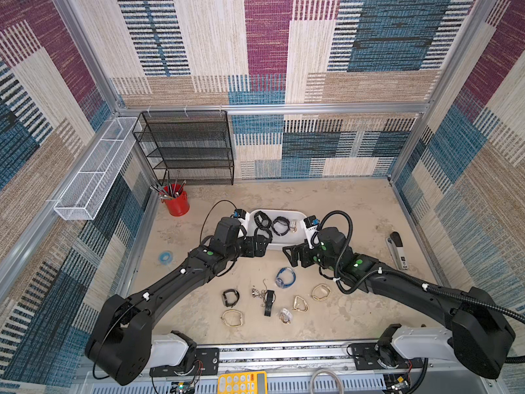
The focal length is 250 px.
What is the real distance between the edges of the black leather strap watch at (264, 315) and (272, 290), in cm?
8.9
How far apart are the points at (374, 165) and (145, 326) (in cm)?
116.2
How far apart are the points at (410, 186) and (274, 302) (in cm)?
80.8
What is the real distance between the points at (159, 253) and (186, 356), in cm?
43.6
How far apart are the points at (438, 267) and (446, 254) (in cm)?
7.5
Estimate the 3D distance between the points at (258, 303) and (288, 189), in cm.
55.6
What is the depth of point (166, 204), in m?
1.064
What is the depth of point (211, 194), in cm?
118.3
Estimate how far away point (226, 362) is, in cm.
76.5
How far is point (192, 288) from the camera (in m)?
0.553
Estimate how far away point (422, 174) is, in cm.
104.6
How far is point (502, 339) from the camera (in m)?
0.439
